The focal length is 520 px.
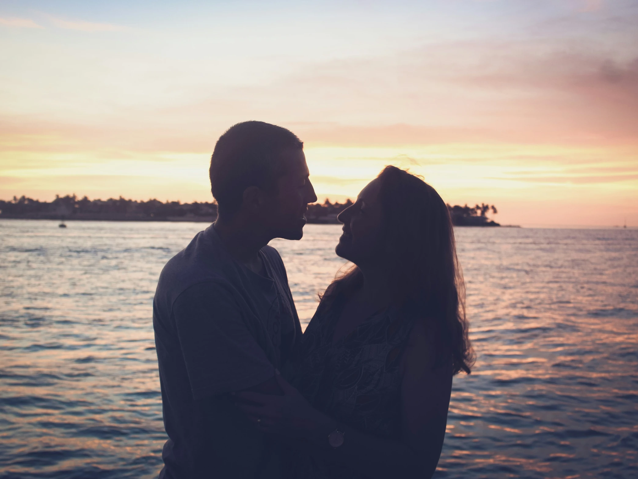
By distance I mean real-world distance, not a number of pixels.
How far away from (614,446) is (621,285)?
26636 millimetres

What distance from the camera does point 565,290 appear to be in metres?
28.0

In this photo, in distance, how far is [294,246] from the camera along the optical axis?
7413cm

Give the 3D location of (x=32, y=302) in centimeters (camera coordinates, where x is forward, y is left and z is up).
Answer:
(2077, 1130, -249)

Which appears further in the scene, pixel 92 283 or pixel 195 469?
pixel 92 283

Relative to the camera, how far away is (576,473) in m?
6.67

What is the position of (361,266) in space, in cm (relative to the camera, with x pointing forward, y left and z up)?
(256, -21, -13)

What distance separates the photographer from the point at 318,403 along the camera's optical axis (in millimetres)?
2348

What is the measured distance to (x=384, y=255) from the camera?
246cm

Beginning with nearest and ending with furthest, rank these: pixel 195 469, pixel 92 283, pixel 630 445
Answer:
pixel 195 469 < pixel 630 445 < pixel 92 283

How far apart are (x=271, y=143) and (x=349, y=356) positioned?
1.02m

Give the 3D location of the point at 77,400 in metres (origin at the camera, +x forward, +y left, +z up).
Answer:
(9.34, 4.29, -2.87)

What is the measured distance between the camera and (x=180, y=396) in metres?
2.17

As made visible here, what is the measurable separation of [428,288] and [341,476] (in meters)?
0.90

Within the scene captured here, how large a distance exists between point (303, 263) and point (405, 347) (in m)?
40.3

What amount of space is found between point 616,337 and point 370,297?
1586 cm

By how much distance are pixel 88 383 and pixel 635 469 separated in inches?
371

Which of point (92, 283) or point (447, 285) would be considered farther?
point (92, 283)

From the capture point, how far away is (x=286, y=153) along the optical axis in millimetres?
2427

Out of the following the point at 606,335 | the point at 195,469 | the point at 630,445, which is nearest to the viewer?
the point at 195,469

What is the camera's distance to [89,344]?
1373cm

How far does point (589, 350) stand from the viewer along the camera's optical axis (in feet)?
44.7

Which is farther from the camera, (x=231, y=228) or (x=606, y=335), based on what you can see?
(x=606, y=335)
